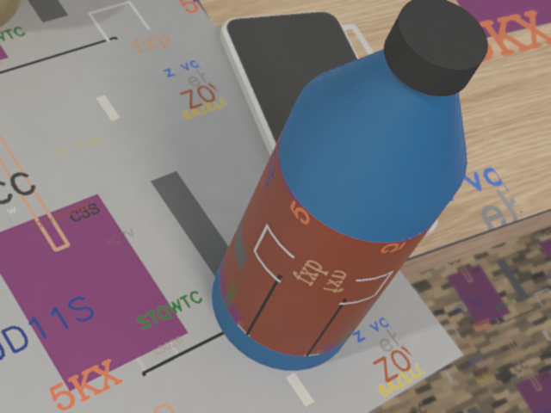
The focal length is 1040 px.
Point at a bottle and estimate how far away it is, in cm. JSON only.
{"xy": [349, 190], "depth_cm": 34.5}
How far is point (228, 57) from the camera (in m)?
0.536
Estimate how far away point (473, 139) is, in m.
0.555
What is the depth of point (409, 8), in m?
0.325
